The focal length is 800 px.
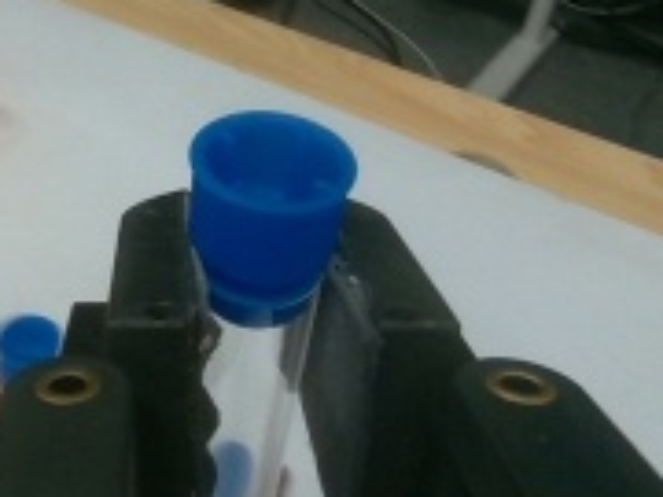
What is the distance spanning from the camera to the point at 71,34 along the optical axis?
0.51 metres

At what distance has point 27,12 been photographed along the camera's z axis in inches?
20.48

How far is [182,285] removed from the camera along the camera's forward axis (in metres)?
0.07

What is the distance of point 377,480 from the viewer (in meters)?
0.08

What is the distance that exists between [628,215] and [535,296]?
0.381 ft

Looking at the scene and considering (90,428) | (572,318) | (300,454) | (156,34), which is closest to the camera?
(90,428)

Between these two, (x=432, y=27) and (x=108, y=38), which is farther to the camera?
(x=432, y=27)

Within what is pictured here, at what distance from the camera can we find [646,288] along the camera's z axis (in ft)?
1.36

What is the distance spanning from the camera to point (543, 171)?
0.51m

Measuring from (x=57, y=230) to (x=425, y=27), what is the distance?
160.1 cm

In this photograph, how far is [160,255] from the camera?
0.246ft

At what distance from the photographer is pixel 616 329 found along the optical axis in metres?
0.39

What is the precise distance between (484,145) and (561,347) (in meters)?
0.17

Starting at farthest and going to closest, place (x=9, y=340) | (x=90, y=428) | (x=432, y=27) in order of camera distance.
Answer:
(x=432, y=27) → (x=9, y=340) → (x=90, y=428)

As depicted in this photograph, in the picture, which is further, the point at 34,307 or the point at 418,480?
the point at 34,307

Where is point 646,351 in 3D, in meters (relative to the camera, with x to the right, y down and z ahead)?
(0.134, 0.044, 0.385)

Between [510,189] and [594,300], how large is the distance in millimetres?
79

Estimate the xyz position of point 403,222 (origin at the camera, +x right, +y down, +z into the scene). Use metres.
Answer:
(0.034, -0.013, 0.422)

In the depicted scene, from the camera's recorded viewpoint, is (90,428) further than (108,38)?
No

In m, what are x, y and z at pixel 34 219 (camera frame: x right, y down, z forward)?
(-0.148, -0.015, 0.383)

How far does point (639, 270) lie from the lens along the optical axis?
1.387 feet

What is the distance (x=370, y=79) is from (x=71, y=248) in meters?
0.26
